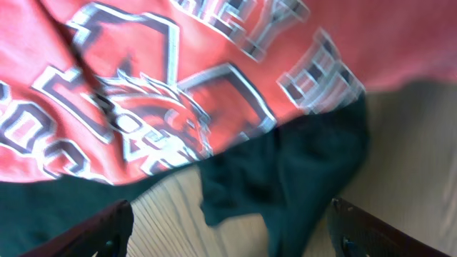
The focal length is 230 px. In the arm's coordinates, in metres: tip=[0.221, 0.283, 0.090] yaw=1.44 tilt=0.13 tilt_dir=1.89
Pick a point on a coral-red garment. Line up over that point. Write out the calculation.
Coral-red garment: at (146, 81)
Where the gripper would land: (217, 138)
Gap right in the picture ≈ -0.046 m
Gap up in the picture ≈ 0.035 m
Picture right, in the arm's axes = (cos(yaw), sin(yaw)) = (cos(1.44), sin(1.44)) = (0.130, 0.991)
Picture up, in the arm's axes = (-sin(yaw), cos(yaw)) = (-0.991, 0.130)
Move = gap right × picture right + gap up × picture up = -0.046 × (0.130, 0.991) + 0.035 × (-0.991, 0.130) = (-0.041, -0.041) m
Target = tip + move = (0.221, 0.283) + (-0.041, -0.041) = (0.180, 0.242) m
Distance to move = √((-0.041)² + (-0.041)²) = 0.058 m
Lined up before the move (within 0.02 m)? 0.058 ≥ 0.02, so no
